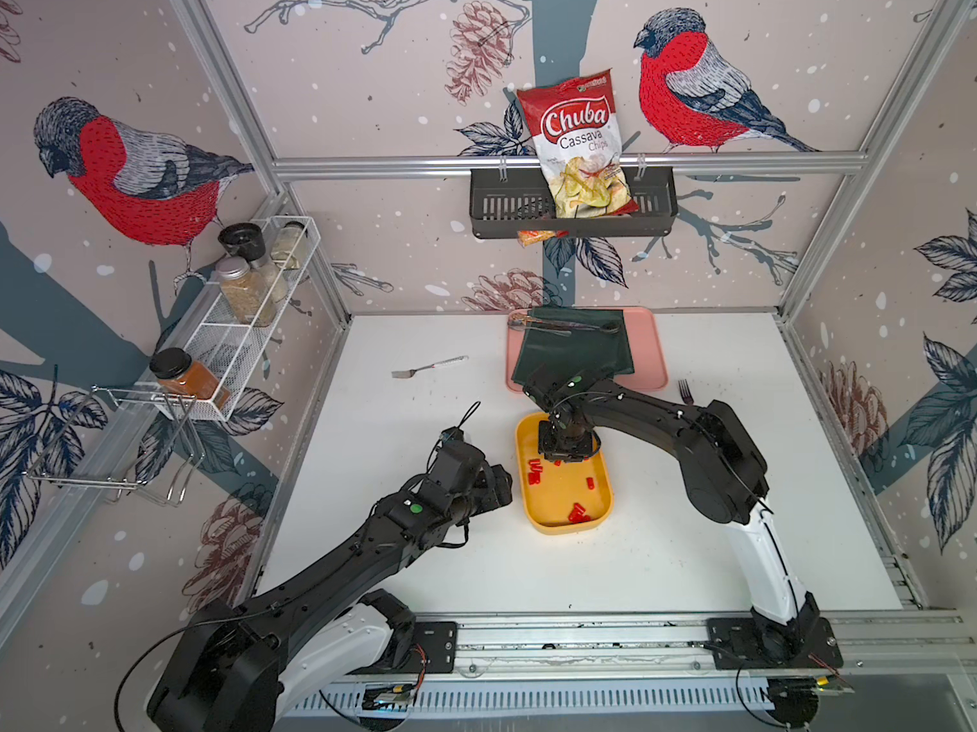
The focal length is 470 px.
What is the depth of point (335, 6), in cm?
75.9
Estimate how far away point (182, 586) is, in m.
0.737
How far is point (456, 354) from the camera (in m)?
1.142
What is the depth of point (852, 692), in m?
0.684
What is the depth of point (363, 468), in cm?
94.7
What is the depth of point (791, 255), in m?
1.180
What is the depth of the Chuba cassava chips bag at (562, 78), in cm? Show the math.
Endpoints: (515, 90), (610, 67)
Physical span ≈ 18.6 cm
Apparent span = √((610 - 515)² + (90 - 67)²) = 98 px
Depth = focal length × physical span / apparent span = 470 × 18.6 / 98 = 89.2 cm
